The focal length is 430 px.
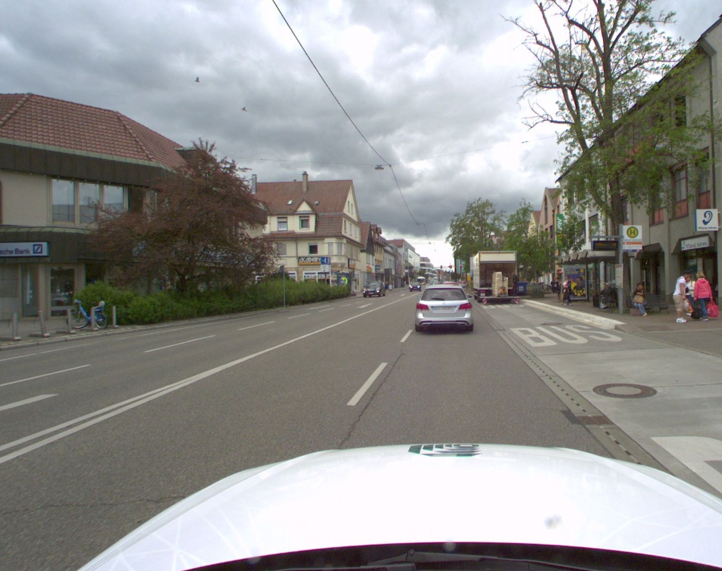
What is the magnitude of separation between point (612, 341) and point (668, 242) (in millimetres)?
12503

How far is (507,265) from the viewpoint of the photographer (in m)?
34.3

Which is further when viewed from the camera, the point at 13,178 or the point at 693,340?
the point at 13,178

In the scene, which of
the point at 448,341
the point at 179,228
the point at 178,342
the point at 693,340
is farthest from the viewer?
the point at 179,228

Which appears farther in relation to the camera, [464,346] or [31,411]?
[464,346]

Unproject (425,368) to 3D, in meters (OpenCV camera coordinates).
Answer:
(1.21, 1.48, 7.68)

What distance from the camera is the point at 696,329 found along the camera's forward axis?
10.2m

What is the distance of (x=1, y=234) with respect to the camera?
894 inches

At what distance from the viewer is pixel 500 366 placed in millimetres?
7484

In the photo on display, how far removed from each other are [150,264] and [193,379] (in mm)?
14087

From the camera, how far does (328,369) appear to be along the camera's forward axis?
26.1ft

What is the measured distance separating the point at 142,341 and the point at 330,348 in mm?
6674

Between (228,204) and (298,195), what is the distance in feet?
126

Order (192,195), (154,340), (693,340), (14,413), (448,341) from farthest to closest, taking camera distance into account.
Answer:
(192,195)
(154,340)
(448,341)
(693,340)
(14,413)

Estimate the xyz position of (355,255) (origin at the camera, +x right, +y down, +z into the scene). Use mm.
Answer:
(-170, -4188, 62472)

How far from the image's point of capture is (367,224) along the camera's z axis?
243 ft

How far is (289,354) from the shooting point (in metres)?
9.66

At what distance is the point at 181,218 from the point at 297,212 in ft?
105

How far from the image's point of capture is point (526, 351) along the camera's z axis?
889 cm

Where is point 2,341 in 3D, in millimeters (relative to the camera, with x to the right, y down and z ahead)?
(-10220, 1602, 14811)

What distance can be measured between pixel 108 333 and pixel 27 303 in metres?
8.90

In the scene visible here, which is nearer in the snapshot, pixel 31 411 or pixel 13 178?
pixel 31 411

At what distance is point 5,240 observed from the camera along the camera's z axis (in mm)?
22603
